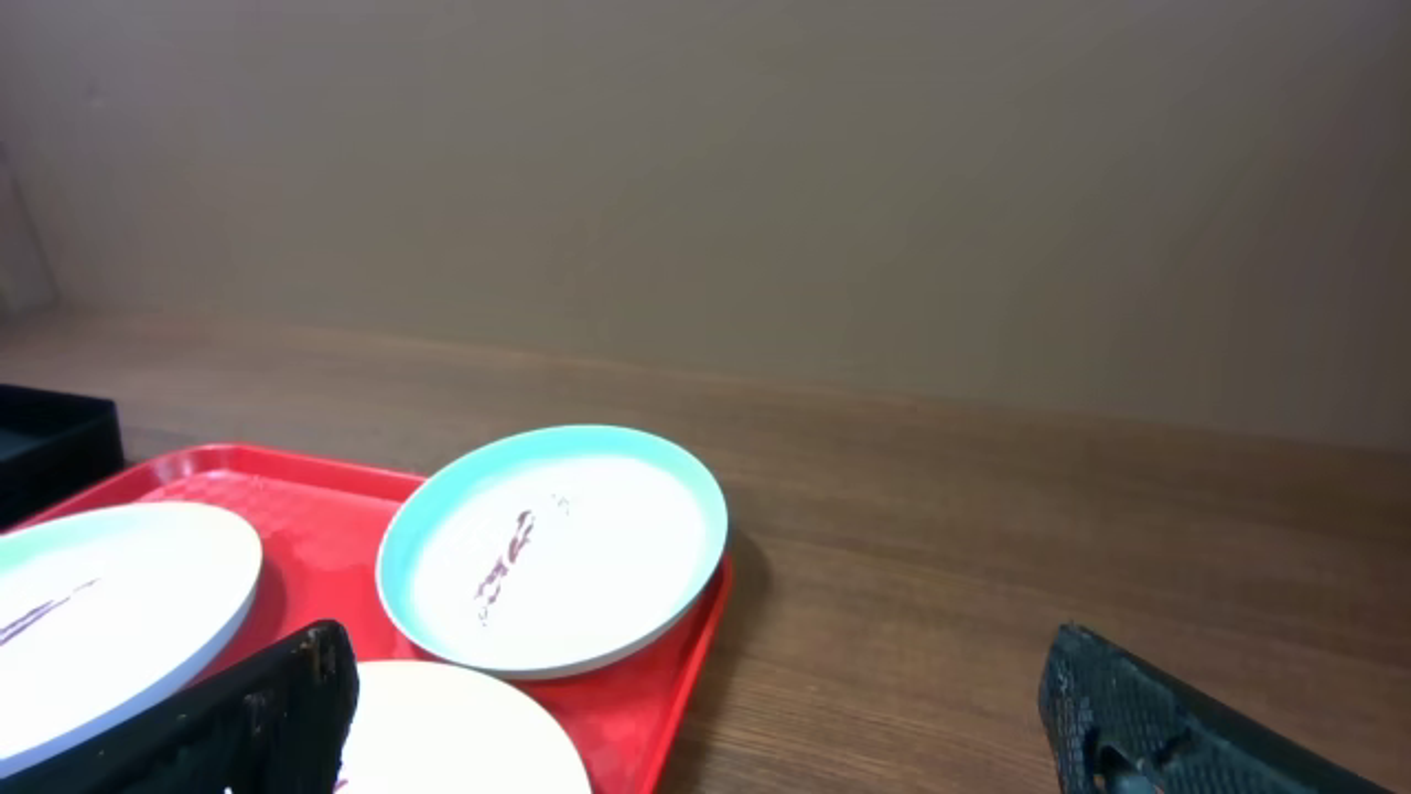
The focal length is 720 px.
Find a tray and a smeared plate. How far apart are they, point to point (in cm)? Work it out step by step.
Tray: at (320, 503), depth: about 45.4 cm
Smeared plate: at (552, 552), depth: about 39.7 cm
Offset across the image: about 16.1 cm
Depth offset = 45.4 - 39.7 = 5.7 cm
Distance = sqrt(offset across the image^2 + depth offset^2) = sqrt(16.1^2 + 5.7^2) = 17.1 cm
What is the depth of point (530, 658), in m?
0.334
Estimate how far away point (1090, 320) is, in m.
0.550
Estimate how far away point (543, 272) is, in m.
0.667
